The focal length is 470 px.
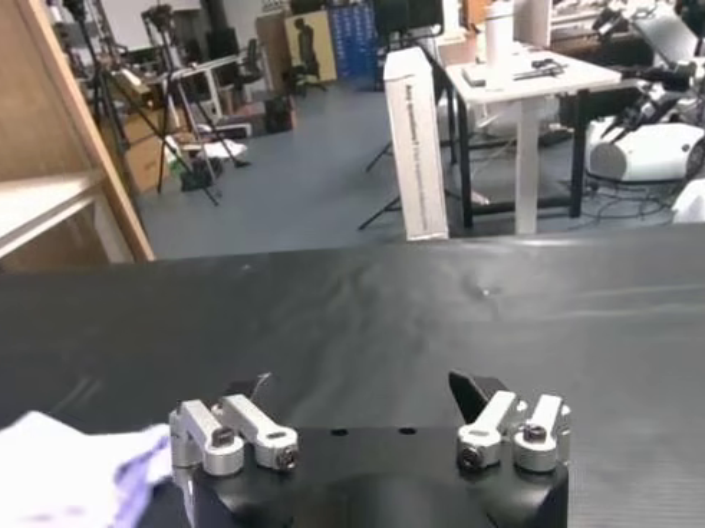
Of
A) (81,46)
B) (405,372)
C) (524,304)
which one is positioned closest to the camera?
(405,372)

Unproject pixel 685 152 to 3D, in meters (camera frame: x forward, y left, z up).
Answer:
(2.301, -1.600, 0.533)

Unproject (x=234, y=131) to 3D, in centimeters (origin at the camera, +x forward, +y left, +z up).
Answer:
(501.6, 125.6, 141.1)

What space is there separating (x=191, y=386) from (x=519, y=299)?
30.2 cm

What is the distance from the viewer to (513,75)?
3.988 feet

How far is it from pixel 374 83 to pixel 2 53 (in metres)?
5.77

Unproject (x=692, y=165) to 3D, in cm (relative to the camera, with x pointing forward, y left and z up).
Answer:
(236.1, -167.7, 48.4)

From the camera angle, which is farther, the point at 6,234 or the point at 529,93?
the point at 529,93

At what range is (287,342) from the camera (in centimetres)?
43.6

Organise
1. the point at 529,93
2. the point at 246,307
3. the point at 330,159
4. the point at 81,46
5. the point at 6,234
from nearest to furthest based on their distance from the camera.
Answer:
the point at 246,307
the point at 6,234
the point at 529,93
the point at 81,46
the point at 330,159

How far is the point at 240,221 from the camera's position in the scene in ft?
9.73

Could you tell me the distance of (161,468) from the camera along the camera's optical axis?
31.9cm

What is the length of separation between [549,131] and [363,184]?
1.34 meters

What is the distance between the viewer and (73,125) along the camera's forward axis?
1.47 metres

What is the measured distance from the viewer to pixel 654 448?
28.5cm

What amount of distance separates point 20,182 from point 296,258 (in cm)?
114.9

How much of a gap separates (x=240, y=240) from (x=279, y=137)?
95.27 inches

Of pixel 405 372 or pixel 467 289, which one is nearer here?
pixel 405 372

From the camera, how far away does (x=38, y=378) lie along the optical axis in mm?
448

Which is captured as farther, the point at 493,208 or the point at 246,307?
the point at 493,208

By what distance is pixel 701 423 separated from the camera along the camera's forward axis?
29.4cm

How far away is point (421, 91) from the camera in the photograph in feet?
3.72

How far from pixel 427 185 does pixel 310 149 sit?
10.311ft
